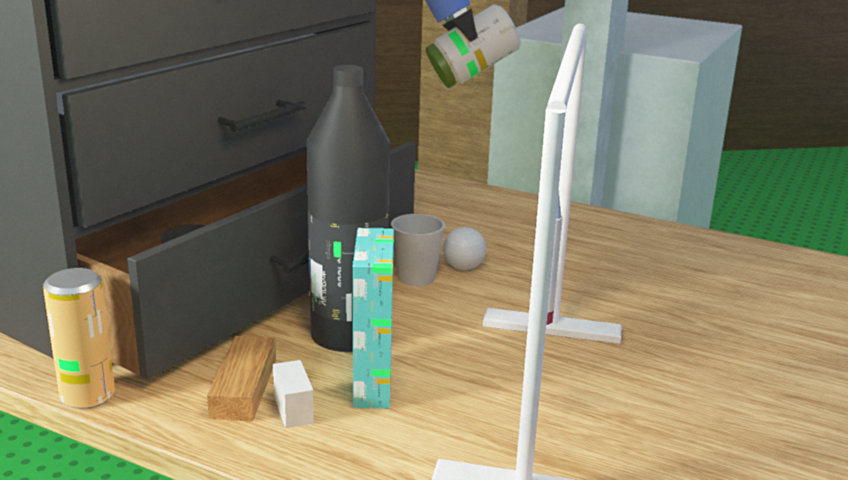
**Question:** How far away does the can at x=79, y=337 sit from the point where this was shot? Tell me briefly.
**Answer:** 0.912m.

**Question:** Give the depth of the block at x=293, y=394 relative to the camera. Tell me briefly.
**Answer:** About 0.916m.

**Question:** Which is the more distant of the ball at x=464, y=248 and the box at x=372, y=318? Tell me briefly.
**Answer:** The ball sits farther back.

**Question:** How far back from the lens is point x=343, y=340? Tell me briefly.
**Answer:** 1.058m from the camera.

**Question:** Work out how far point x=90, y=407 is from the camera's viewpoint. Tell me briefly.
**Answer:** 0.948m, roughly.

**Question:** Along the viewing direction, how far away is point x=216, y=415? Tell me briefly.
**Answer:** Estimated at 0.936m.

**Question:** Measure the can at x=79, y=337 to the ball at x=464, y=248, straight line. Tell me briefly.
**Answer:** Best guess: 0.507m.

